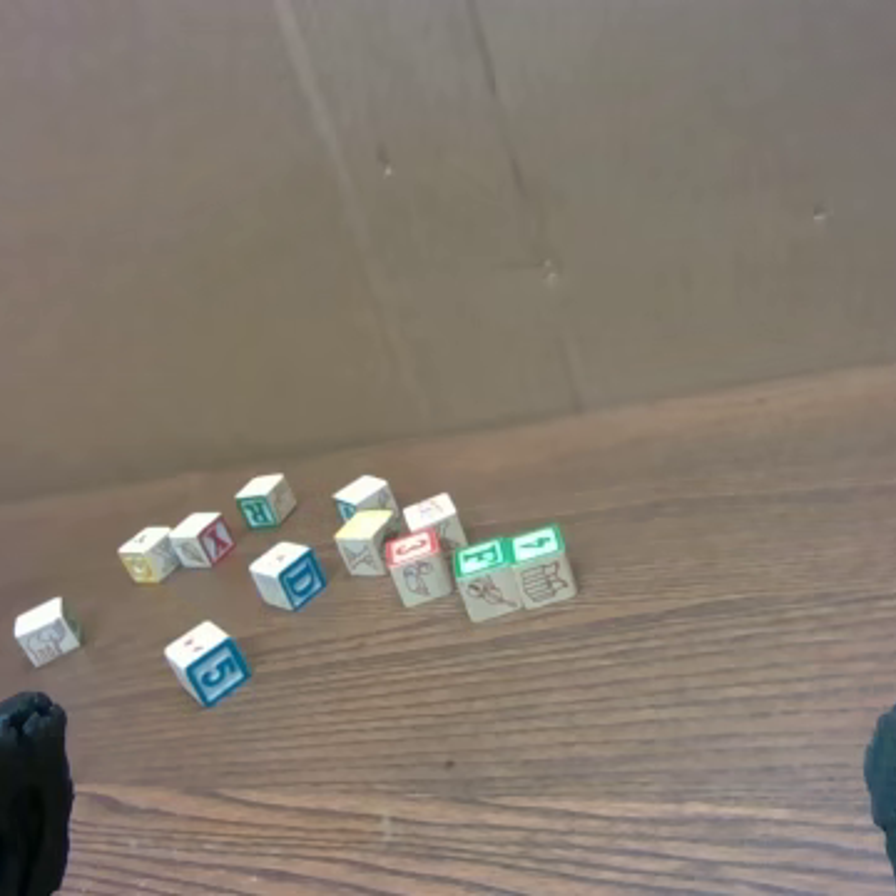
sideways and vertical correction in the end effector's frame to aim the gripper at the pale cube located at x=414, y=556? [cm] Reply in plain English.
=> To center the pale cube located at x=414, y=556 on the tool axis, the gripper moves 4 centimeters left and 18 centimeters down.
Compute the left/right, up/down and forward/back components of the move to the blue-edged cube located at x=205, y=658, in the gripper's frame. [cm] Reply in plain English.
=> It's 16 centimeters left, 22 centimeters down and 28 centimeters forward in the gripper's frame.
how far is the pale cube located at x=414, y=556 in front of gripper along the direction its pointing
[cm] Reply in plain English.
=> About 32 centimeters.
